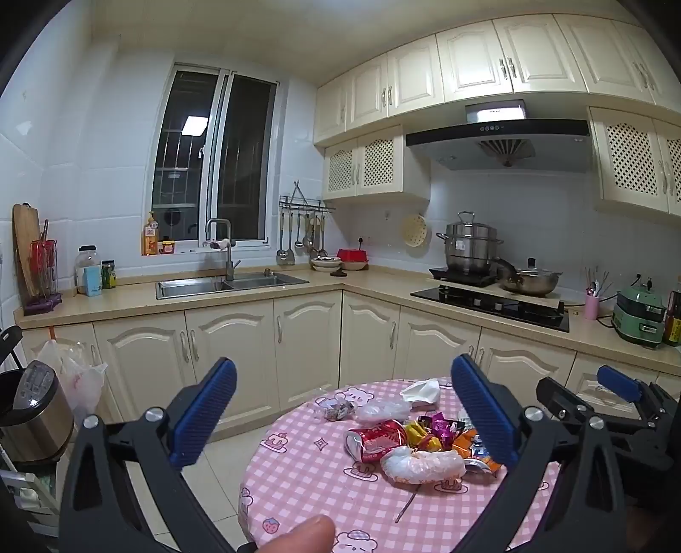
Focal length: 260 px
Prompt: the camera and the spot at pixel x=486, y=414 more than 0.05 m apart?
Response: yes

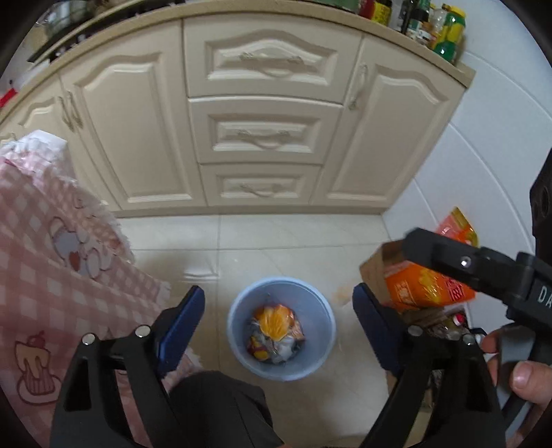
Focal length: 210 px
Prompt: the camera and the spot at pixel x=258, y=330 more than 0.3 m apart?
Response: yes

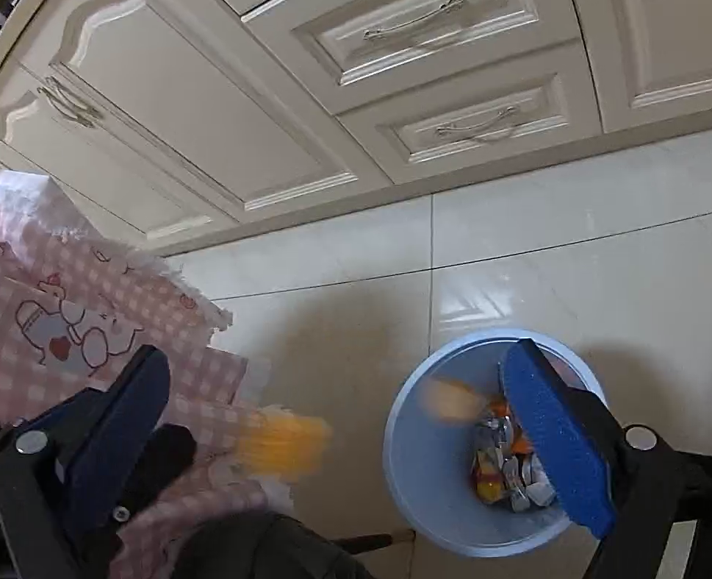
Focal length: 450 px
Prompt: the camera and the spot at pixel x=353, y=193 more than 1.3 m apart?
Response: no

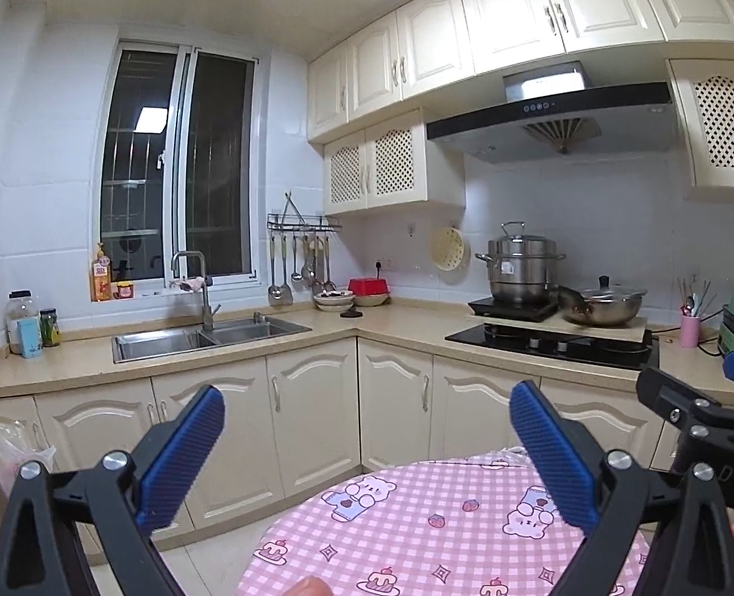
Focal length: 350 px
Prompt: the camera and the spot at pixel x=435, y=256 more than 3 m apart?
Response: no

